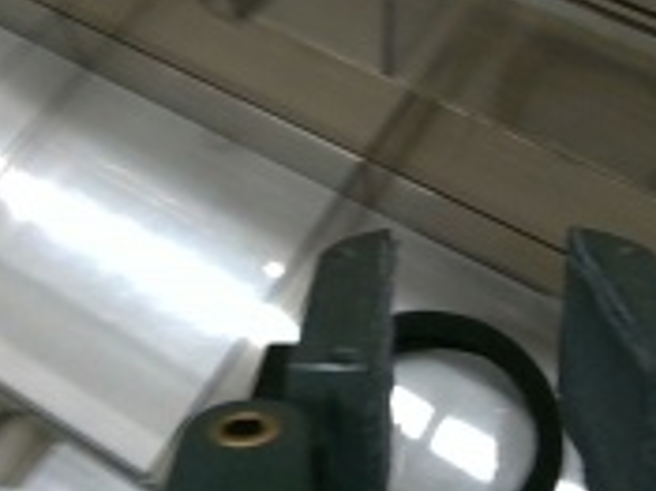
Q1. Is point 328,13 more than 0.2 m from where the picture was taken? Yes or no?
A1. no

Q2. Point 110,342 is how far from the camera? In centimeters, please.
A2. It's 15.6 cm away.

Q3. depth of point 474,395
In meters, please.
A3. Maybe 0.145 m.

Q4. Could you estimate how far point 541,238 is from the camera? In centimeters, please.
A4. Approximately 14.9 cm.

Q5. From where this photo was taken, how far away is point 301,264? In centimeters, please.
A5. The depth is 16.1 cm.

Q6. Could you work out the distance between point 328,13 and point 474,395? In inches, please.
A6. Close to 2.8 in.

